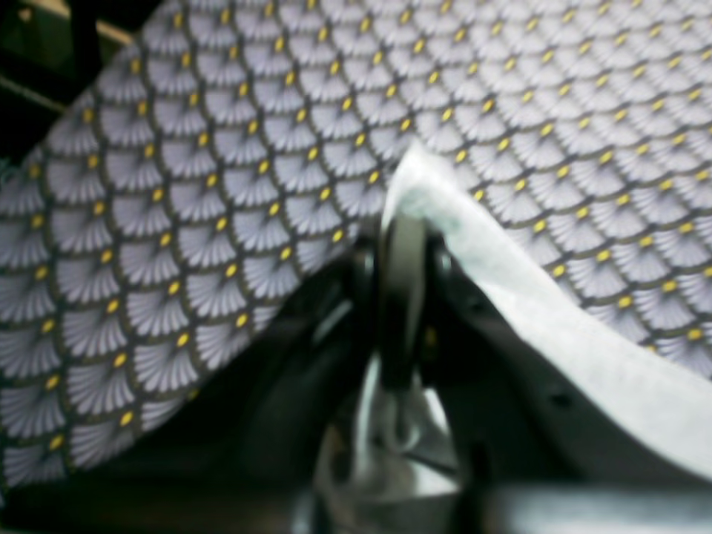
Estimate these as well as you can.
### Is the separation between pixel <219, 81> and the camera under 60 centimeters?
yes

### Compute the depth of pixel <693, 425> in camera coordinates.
It's roughly 17.1 centimeters from the lens.

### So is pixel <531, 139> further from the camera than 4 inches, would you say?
yes

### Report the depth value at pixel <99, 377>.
Looks like 19.7 centimeters.

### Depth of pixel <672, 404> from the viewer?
Pixel <672, 404> sits about 17.4 centimeters away.

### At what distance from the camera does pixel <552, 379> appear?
Maybe 6.5 centimeters.

